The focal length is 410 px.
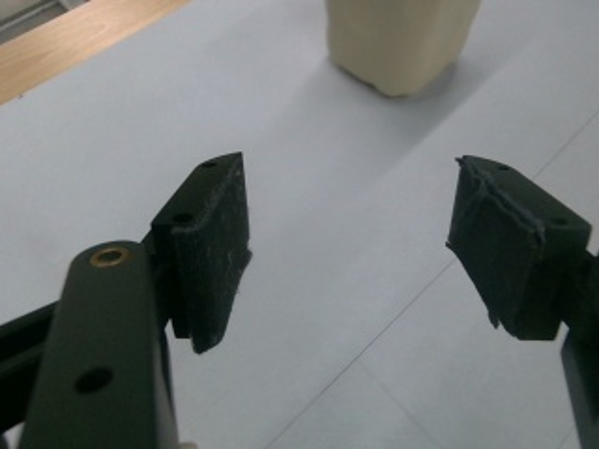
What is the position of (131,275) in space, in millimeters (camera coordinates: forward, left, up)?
(74, 29, -9)

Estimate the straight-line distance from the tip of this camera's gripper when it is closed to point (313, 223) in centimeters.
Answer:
13.5

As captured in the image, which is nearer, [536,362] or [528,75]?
[536,362]

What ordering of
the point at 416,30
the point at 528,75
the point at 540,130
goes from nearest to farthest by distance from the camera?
the point at 416,30 < the point at 540,130 < the point at 528,75

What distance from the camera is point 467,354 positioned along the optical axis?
20.1cm

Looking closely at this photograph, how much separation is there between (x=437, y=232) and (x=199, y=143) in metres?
0.164

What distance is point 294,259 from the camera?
233 mm

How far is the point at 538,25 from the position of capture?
307mm

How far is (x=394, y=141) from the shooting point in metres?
0.265

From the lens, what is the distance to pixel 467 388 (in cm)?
19.4

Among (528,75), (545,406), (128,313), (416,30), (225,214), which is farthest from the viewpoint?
(528,75)

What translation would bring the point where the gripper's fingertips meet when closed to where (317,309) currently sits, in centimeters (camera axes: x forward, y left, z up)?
(11.1, 0.1, -5.0)

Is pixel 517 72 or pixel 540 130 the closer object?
pixel 540 130

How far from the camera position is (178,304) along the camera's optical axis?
0.085m

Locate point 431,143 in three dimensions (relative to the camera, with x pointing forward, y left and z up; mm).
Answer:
(262, -87, 53)

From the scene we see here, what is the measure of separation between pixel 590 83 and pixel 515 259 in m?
0.275

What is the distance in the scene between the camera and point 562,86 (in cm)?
27.6

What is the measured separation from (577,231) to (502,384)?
0.150 metres

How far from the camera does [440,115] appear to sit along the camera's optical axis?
272mm

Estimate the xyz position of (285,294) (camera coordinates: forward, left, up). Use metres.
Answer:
(0.224, 0.007, -0.038)

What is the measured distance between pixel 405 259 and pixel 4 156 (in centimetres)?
27.1

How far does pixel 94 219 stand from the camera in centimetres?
25.4

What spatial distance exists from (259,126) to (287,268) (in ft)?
0.347

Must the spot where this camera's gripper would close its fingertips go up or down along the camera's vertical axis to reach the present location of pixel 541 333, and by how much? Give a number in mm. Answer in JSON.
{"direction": "down", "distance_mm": 28}

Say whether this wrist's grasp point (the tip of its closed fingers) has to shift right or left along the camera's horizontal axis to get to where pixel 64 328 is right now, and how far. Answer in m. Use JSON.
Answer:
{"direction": "left", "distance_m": 0.047}

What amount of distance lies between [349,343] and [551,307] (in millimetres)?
138
